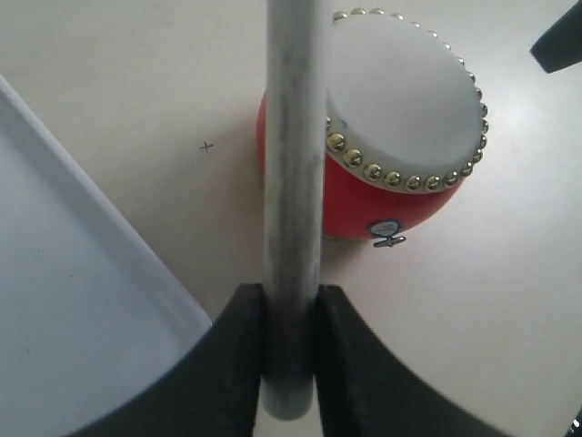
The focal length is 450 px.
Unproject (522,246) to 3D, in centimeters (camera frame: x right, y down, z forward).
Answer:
(19.3, 4.0, 37.4)

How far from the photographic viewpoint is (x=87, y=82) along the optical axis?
311 millimetres

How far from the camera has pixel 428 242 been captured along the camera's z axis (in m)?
0.346

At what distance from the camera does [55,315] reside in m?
0.247

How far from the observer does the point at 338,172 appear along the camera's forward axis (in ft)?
0.784

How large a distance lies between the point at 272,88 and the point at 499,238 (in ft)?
1.077

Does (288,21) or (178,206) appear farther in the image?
(178,206)

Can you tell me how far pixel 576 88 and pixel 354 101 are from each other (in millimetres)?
377

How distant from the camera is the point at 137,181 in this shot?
0.293m

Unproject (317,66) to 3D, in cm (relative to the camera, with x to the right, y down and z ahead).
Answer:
(0.6, -2.8, 9.7)

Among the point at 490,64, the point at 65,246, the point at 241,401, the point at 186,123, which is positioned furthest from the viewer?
the point at 490,64

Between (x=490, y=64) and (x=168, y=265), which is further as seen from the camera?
(x=490, y=64)

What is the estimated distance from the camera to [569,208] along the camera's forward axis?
409mm

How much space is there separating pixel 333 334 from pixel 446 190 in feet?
0.604

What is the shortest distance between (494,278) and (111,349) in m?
0.278

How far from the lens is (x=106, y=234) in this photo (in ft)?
0.889

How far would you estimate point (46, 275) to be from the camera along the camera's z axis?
254mm

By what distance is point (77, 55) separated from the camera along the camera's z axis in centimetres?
31.7

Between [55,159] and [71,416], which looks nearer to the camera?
[71,416]

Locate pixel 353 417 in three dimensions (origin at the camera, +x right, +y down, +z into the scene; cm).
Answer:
(0.9, 3.1, 6.4)

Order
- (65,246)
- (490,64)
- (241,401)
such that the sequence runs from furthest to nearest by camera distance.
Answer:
(490,64), (65,246), (241,401)

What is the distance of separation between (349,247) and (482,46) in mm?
286

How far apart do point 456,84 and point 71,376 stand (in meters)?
0.270
